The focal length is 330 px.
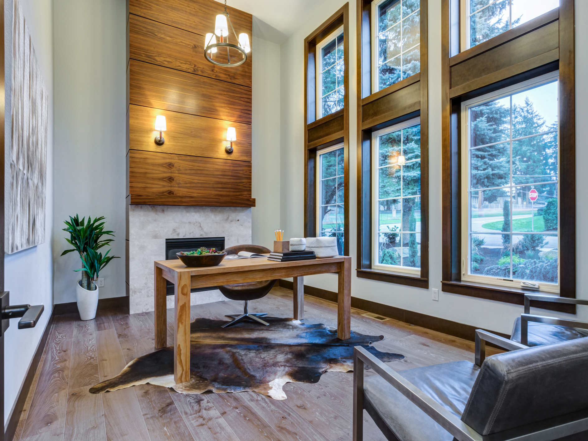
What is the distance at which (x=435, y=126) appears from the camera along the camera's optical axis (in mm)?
3076

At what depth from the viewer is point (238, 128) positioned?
14.8ft

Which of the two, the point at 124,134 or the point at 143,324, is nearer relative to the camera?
the point at 143,324

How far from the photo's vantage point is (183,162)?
13.4ft

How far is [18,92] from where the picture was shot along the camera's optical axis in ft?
5.46

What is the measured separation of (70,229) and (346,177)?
323cm

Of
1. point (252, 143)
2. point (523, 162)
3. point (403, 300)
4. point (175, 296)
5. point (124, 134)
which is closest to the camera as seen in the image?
point (175, 296)

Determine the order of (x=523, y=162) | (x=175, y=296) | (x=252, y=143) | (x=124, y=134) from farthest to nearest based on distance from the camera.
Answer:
(x=252, y=143) → (x=124, y=134) → (x=523, y=162) → (x=175, y=296)

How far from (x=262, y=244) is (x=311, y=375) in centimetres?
329

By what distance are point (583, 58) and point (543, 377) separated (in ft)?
8.08

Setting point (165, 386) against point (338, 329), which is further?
point (338, 329)

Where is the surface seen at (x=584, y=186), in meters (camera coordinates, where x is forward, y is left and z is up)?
(2.13, -1.94, 0.22)

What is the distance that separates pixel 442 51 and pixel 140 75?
10.9 ft

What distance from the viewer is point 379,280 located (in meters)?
3.64

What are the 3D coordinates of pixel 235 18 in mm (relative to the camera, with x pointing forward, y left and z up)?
(4541, 805, 2807)

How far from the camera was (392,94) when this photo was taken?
11.5 feet

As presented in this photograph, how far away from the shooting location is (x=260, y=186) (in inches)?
208

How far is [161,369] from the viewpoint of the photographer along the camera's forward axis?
7.45ft

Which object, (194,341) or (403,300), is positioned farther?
(403,300)

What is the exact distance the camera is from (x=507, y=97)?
2665 millimetres

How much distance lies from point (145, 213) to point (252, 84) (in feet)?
8.29

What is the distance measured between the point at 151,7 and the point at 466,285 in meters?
4.60

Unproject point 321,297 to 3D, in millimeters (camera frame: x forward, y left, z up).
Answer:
(4485, -382, -1063)
